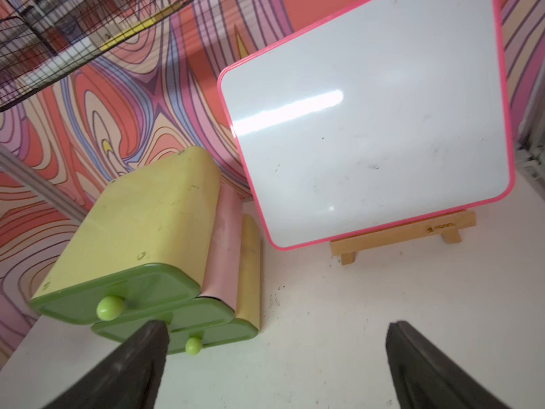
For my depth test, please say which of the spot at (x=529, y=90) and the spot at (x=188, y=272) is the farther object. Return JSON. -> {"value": "spot at (x=529, y=90)"}
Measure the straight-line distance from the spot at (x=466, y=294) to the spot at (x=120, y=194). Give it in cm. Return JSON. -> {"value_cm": 49.9}
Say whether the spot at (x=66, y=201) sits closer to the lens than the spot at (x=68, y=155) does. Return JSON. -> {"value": false}
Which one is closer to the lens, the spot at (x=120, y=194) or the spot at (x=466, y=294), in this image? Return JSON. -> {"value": "spot at (x=466, y=294)"}
